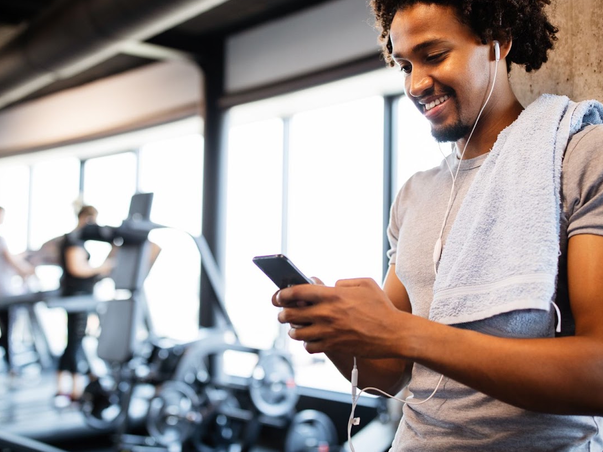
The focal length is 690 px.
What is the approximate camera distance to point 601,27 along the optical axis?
125cm

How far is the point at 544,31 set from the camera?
3.84 feet

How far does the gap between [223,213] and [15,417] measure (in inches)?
94.7

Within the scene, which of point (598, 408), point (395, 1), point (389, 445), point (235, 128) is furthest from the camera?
point (235, 128)

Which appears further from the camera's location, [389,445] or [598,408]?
[389,445]

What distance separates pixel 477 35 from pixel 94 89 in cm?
737

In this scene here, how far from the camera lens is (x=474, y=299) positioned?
952 millimetres

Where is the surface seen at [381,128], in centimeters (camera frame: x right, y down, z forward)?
(61, -75, 529)

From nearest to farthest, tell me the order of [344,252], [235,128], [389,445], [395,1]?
[395,1] < [389,445] < [344,252] < [235,128]

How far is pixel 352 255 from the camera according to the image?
5.45 m

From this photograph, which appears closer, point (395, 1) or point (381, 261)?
point (395, 1)

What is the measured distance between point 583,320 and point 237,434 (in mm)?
4494

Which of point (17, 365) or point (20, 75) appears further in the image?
point (17, 365)

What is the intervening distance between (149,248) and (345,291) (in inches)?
153

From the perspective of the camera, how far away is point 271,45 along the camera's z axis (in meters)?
5.83

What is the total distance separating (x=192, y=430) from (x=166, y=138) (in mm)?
3872

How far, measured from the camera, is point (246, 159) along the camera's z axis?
649cm

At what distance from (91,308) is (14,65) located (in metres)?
2.04

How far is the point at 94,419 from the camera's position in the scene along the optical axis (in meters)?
5.02

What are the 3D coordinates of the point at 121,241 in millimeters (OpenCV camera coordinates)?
(-1234, 106, 4700)

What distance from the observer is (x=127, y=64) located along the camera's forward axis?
7312 mm

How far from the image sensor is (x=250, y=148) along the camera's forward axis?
6.48 meters

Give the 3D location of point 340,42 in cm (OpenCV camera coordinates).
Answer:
(29, -137, 514)
